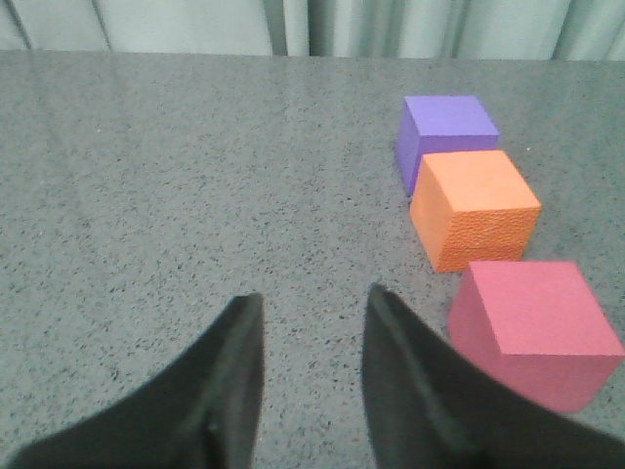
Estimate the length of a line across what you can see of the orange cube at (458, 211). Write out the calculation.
Physical size ≈ 9.5 cm
Edge pixels: (410, 213), (540, 208)
Apparent size = sqrt((540 - 410)^2 + (213 - 208)^2) = 130 px
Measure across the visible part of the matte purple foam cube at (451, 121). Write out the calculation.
Physical size ≈ 8.0 cm
Edge pixels: (395, 153), (482, 105)
Apparent size = sqrt((482 - 395)^2 + (153 - 105)^2) = 99 px
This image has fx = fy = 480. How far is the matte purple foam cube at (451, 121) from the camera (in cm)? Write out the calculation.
Distance = focal length * physical size / apparent size = 480 * 8.0 / 99 = 38.8 cm
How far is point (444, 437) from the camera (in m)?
0.064
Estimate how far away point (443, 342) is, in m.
0.091
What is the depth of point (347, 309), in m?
0.311
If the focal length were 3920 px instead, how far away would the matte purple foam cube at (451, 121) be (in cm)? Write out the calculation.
Distance = focal length * physical size / apparent size = 3920 * 8.0 / 99 = 316.8 cm
